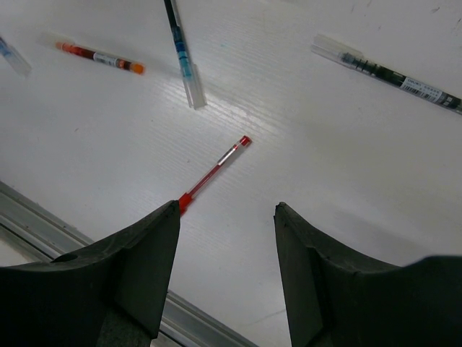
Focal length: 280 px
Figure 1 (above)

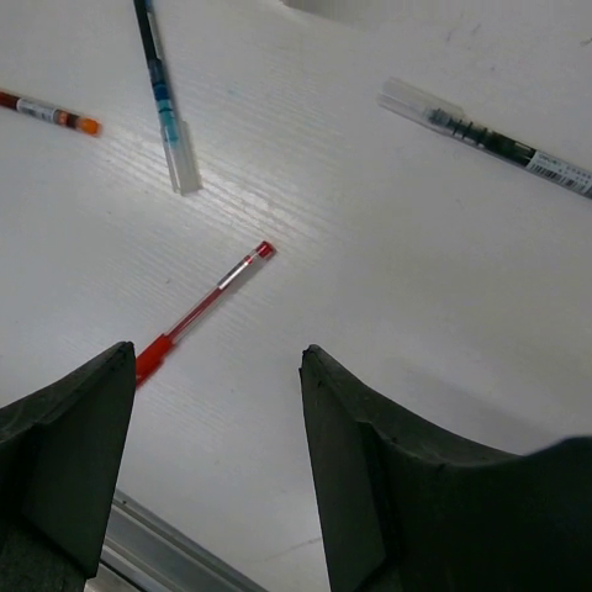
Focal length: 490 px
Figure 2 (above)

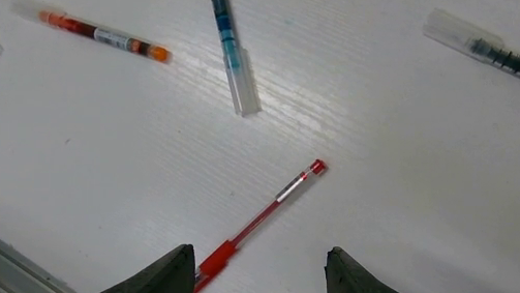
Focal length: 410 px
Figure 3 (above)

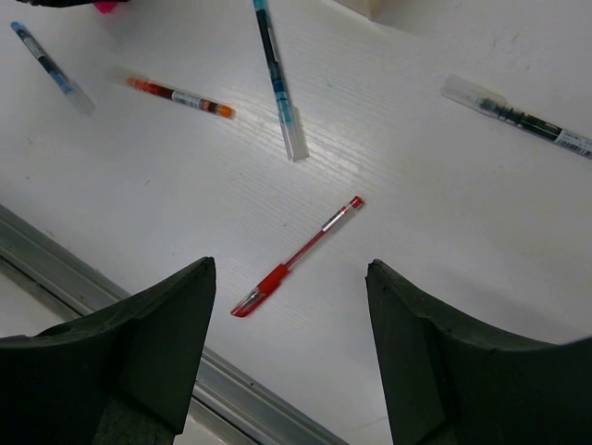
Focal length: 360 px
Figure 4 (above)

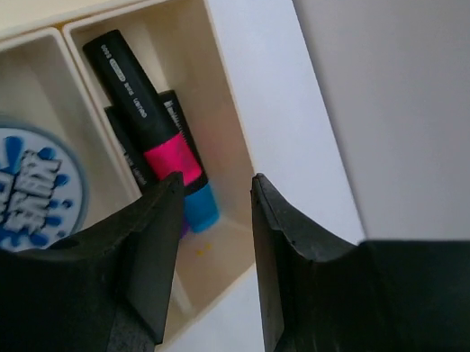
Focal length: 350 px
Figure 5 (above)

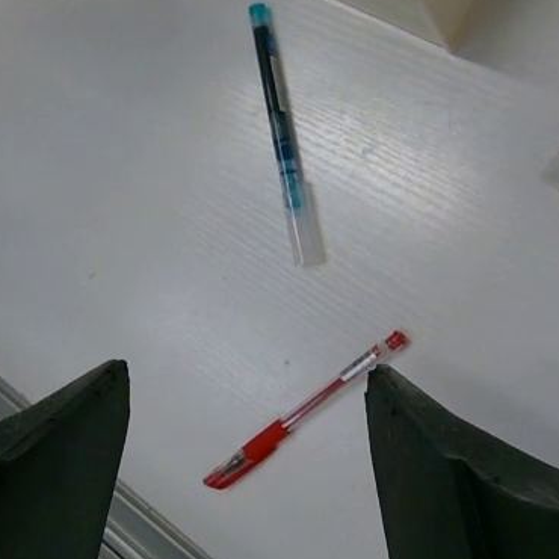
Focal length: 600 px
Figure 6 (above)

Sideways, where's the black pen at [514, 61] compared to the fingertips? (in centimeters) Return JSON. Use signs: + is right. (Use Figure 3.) {"right_cm": 13.9}
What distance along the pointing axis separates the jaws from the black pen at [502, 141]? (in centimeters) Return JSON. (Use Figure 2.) {"answer_cm": 13.4}
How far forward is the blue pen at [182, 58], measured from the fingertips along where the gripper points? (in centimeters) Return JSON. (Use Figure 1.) {"answer_cm": 18.5}
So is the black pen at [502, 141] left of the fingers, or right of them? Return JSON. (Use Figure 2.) {"answer": "right"}
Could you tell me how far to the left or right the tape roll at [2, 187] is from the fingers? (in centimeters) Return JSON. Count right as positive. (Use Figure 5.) {"right_cm": -8.0}
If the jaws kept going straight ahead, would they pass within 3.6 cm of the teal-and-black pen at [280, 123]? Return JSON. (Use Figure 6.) {"answer": false}
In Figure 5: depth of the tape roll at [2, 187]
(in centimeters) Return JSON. {"answer_cm": 13.1}
